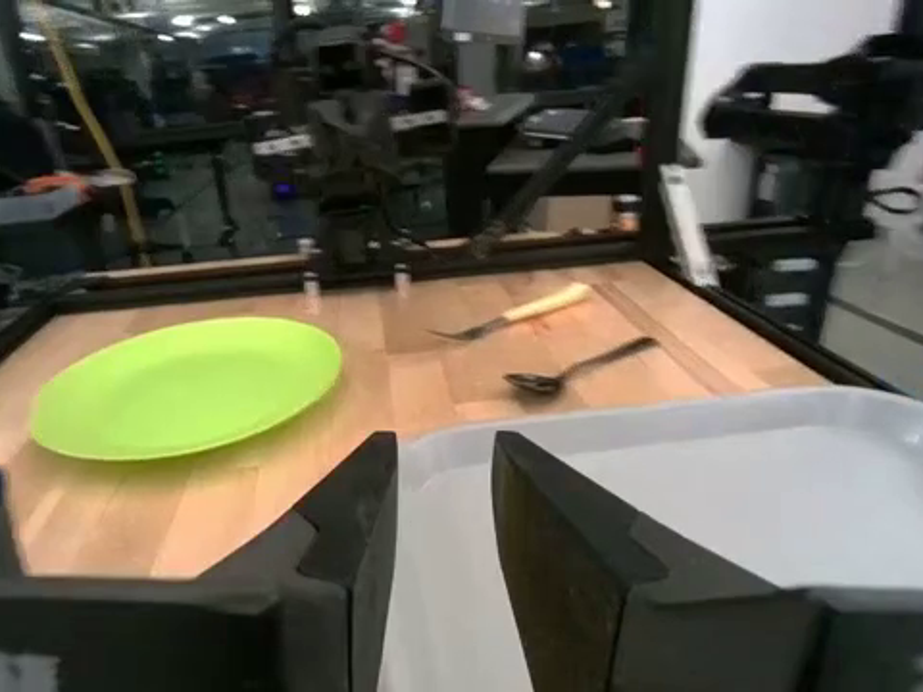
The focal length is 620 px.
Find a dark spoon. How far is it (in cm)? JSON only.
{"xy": [545, 385], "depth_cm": 48.4}
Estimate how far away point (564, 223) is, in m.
1.102
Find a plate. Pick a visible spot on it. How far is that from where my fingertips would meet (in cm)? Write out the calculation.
Where the fingertips would meet: at (444, 460), depth ≈ 11.0 cm
Plate: at (195, 385), depth ≈ 55.0 cm
Ahead = object depth - fingertip depth = 55.0 - 11.0 = 44.0 cm
Right of the fingertips ≈ -17.9 cm
Down from the fingertips ≈ 1.1 cm
Distance = sqrt(ahead^2 + right^2 + down^2) = sqrt(44.0^2 + (-17.9)^2 + 1.1^2) = 47.5 cm
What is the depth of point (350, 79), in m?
0.566
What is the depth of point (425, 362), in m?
0.562
